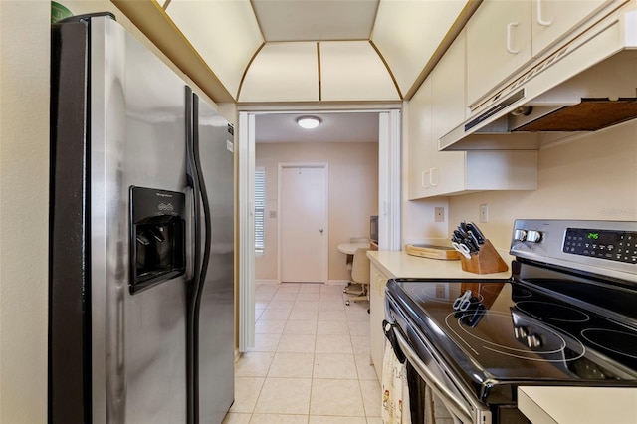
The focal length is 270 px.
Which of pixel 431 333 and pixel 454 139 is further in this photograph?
pixel 454 139

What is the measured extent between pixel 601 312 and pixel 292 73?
2.09 metres

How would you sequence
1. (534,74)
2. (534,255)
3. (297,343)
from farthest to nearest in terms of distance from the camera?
1. (297,343)
2. (534,255)
3. (534,74)

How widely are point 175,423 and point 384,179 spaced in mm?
1882

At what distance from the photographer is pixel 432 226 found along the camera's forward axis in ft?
6.89

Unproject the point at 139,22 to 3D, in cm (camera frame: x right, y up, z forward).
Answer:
(-80, 85, 121)

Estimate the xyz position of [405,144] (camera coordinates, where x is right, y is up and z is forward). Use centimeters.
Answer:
(69, 53, 212)

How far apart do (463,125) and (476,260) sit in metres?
0.69

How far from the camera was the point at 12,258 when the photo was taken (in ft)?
2.10

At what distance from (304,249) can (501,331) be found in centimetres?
391

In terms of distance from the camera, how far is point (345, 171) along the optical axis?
14.6ft

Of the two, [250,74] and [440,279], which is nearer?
[440,279]

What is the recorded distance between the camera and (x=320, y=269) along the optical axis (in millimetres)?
4508

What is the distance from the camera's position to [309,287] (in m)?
4.27

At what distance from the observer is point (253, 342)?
7.25 ft

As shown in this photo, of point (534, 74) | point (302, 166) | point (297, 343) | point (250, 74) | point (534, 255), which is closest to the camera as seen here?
point (534, 74)

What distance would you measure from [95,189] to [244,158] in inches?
59.0

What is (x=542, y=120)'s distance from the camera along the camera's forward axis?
91cm

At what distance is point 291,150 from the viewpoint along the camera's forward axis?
4469 mm

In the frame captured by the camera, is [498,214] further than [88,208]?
Yes

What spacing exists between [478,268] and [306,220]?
3359 mm

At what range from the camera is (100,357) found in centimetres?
70

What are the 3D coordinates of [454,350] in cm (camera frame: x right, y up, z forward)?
(30, -31, 59)
